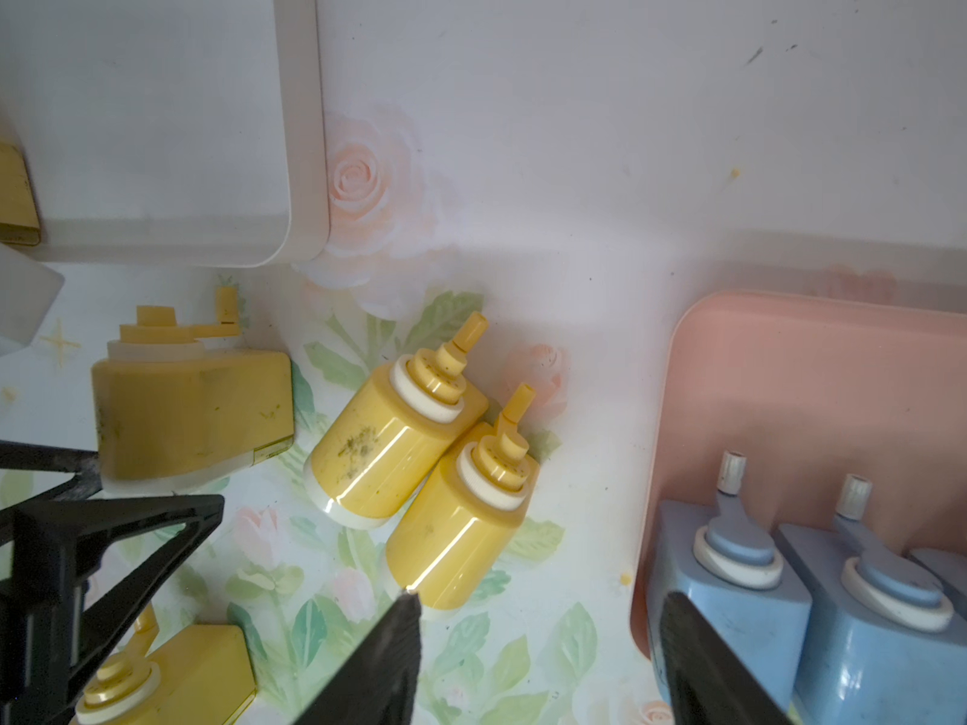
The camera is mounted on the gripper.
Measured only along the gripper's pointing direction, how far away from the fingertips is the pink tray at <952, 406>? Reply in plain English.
Around 122 mm forward.
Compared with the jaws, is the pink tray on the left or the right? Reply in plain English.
I'm going with right.
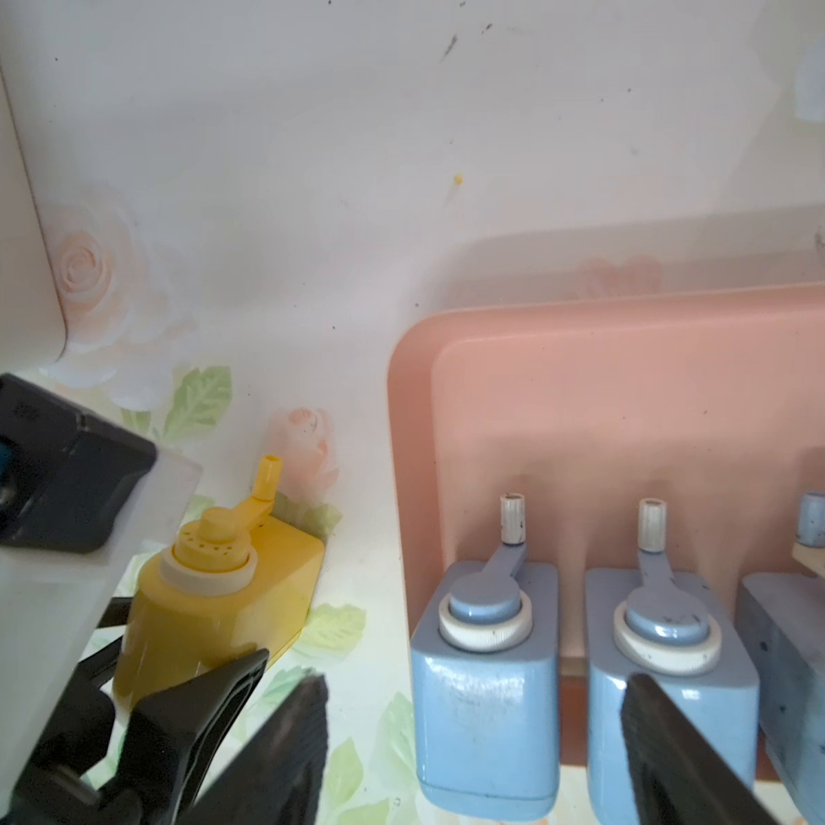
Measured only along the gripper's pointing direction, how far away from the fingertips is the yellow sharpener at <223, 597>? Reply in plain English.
Around 73 mm forward.
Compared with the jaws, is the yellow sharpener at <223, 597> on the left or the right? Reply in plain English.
I'm going with left.
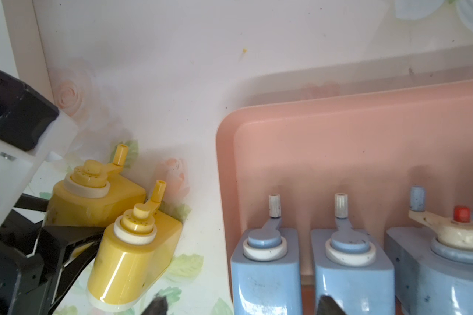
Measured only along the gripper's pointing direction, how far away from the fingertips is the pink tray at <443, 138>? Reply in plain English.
Around 147 mm forward.
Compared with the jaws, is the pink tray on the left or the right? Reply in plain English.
I'm going with right.
